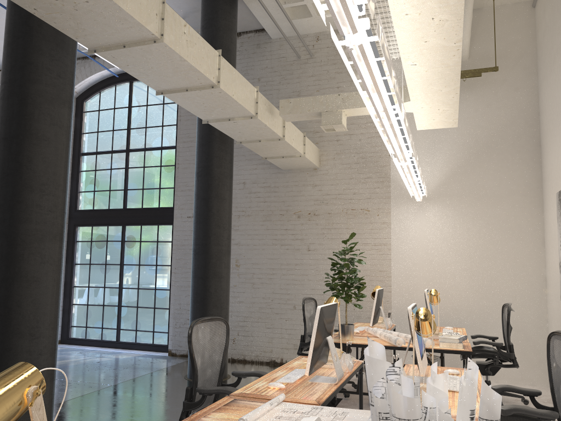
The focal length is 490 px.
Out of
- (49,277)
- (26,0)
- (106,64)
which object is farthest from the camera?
(106,64)

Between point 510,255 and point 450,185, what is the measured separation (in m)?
1.22

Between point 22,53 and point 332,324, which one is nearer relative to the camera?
point 332,324

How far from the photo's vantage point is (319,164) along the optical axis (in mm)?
7504

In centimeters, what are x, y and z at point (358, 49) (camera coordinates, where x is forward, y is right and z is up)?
(215, 34, 74)

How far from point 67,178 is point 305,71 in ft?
16.0

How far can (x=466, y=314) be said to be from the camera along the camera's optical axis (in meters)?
6.59

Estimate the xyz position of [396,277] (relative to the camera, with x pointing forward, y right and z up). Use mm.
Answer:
(6946, 1657, -844)

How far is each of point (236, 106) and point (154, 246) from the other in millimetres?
4638

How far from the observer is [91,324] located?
895cm

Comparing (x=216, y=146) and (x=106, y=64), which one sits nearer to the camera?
(x=216, y=146)

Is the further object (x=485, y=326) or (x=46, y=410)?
(x=485, y=326)

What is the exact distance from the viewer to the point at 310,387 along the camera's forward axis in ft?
9.55

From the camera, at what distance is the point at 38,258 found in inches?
140

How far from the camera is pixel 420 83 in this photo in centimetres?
431

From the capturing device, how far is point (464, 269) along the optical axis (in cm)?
666

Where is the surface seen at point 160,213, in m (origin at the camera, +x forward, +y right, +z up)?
(8.65, -2.13, 0.08)

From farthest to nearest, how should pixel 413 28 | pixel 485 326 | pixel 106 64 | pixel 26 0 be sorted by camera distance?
pixel 106 64 > pixel 485 326 > pixel 413 28 > pixel 26 0

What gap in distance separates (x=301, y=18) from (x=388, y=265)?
12.8ft

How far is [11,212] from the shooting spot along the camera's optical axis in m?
3.51

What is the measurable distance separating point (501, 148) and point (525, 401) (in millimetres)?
3280

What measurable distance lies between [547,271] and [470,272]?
0.93 m

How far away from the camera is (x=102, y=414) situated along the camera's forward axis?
4732 mm
